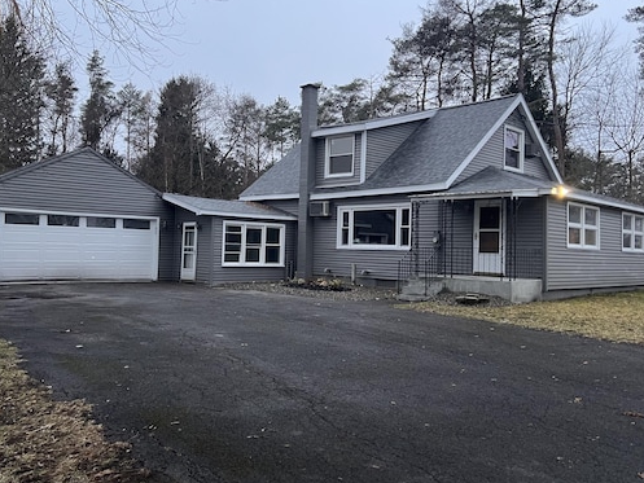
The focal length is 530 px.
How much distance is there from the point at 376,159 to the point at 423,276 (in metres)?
4.58

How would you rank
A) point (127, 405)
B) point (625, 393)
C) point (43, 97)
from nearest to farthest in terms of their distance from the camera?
point (127, 405), point (625, 393), point (43, 97)

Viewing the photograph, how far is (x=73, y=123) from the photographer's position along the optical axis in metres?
31.2

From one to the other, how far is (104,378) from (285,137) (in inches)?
1268

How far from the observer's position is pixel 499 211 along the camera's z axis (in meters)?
14.0

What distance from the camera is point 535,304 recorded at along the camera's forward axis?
12164 mm

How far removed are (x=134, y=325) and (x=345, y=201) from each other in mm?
9998

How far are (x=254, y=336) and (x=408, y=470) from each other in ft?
15.2

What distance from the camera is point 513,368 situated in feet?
19.9

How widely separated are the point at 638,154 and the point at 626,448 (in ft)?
88.4

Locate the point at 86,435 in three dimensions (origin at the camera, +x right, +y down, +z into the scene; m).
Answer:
(-1.60, 1.31, 3.68)

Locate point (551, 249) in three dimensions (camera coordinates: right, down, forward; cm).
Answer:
(574, 19, 1329)

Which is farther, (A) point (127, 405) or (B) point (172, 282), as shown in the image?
(B) point (172, 282)

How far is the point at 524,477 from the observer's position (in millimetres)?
3193

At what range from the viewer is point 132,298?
1259 cm

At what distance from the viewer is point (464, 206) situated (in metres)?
14.5

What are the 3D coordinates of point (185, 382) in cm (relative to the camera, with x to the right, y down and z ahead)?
(-128, 132, 509)

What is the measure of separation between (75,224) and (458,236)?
1202 cm

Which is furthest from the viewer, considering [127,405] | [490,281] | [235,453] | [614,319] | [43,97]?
[43,97]

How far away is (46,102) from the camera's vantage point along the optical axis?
27311 millimetres

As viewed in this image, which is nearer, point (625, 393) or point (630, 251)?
point (625, 393)

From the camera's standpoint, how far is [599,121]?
26.0m

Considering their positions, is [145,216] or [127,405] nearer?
[127,405]
